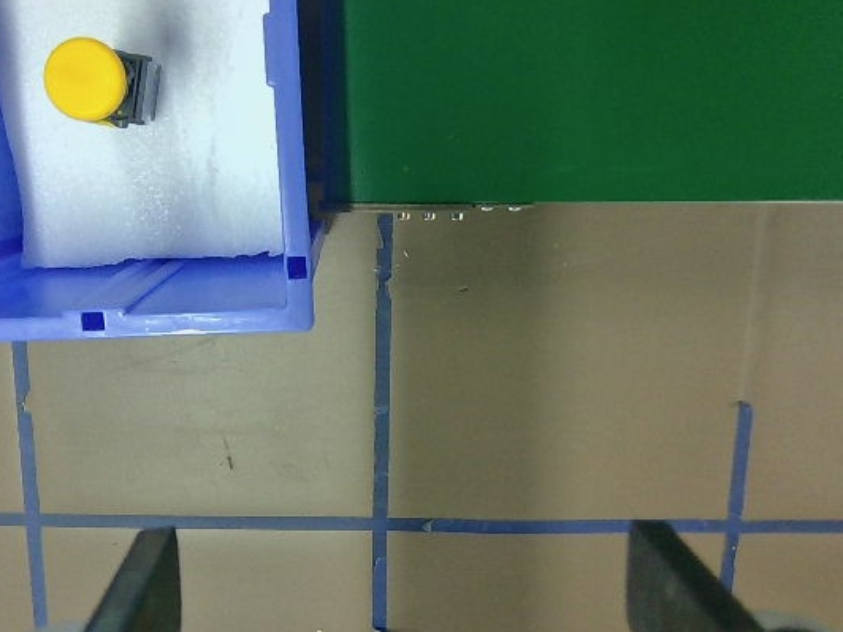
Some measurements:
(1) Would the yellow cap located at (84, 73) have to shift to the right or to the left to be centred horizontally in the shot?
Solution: right
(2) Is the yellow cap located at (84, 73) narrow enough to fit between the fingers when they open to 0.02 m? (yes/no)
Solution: no
